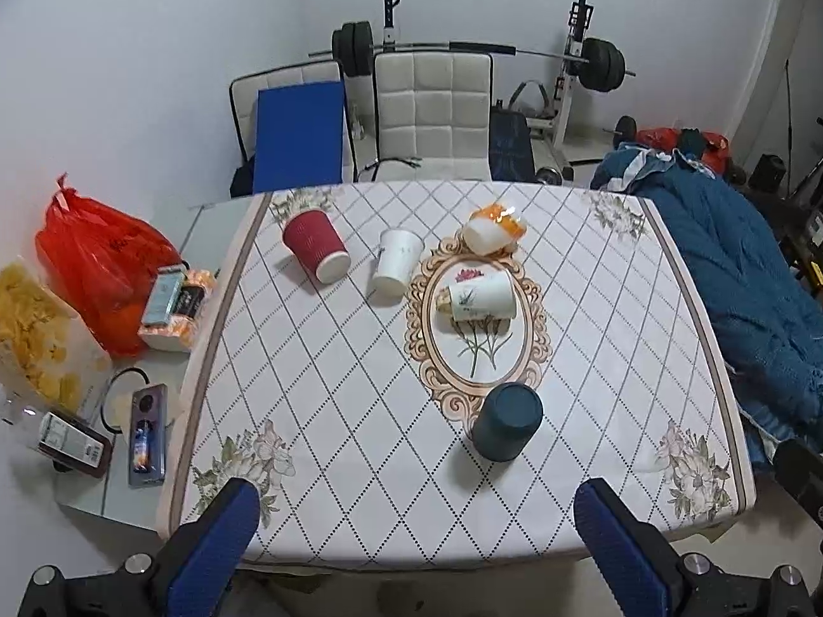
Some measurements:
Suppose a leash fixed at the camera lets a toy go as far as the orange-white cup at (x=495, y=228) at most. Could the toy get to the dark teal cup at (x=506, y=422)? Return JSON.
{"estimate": "yes"}
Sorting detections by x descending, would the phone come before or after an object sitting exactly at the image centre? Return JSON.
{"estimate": "after"}
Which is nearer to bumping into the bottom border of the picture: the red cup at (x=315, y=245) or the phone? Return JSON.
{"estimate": "the phone"}
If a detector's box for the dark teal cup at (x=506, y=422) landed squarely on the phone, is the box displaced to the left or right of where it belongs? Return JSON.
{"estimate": "left"}
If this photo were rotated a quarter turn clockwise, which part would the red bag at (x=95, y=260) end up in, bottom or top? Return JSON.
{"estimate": "top"}
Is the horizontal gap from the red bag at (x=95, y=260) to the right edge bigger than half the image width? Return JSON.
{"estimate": "yes"}
